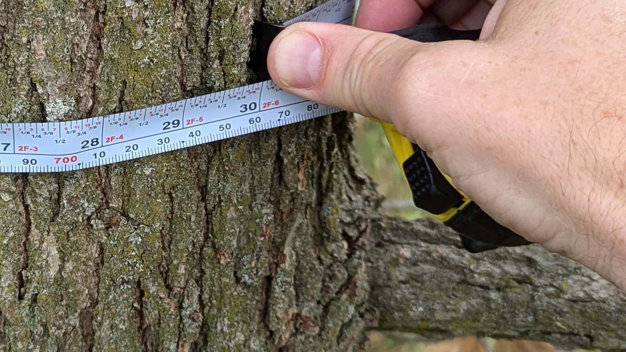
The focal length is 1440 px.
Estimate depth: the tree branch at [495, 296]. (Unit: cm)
About 49.2cm from the camera.
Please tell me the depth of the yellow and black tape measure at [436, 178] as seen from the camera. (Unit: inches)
Around 17.5in.
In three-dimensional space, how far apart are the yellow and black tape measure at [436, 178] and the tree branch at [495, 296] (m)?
Roughly 0.070m.
